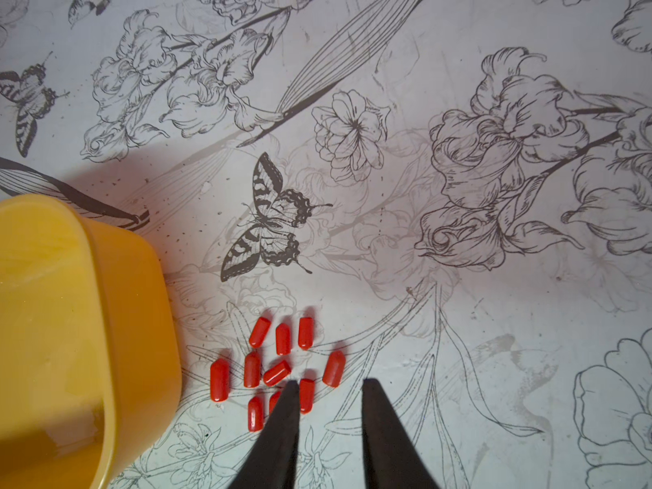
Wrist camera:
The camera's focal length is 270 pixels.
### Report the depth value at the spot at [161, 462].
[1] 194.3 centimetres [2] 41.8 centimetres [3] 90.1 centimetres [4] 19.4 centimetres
4

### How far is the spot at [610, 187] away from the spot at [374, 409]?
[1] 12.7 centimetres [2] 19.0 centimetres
2

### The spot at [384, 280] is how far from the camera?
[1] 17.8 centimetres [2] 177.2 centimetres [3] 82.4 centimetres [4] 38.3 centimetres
1

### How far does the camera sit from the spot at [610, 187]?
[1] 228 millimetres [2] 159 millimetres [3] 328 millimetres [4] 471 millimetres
2

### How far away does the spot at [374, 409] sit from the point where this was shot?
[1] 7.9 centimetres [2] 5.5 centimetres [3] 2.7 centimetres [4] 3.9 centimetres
1

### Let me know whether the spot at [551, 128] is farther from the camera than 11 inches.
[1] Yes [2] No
2

